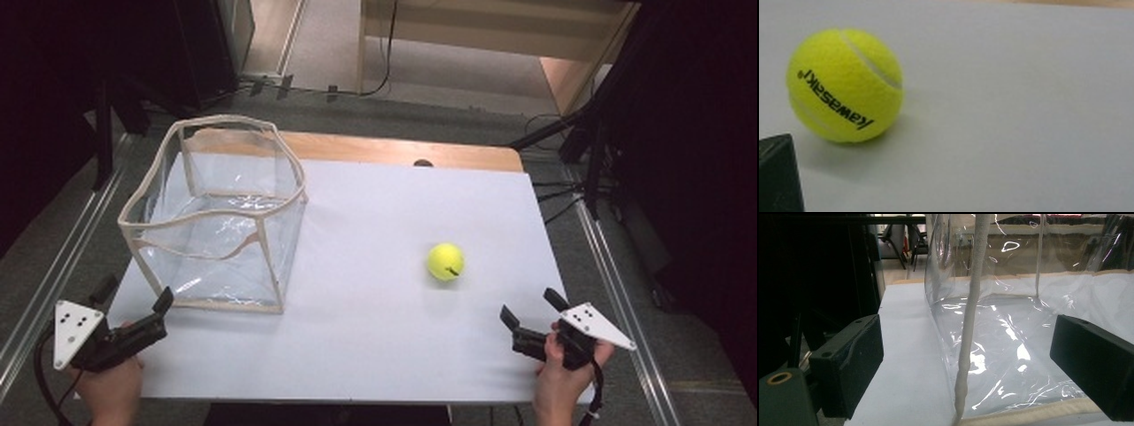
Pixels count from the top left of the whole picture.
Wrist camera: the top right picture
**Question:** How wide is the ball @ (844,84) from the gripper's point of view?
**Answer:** A gripper closing on the ball @ (844,84) needs an opening of about 2.4 inches.

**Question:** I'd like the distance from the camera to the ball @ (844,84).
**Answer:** Measured from the camera, the ball @ (844,84) is 7.3 inches away.

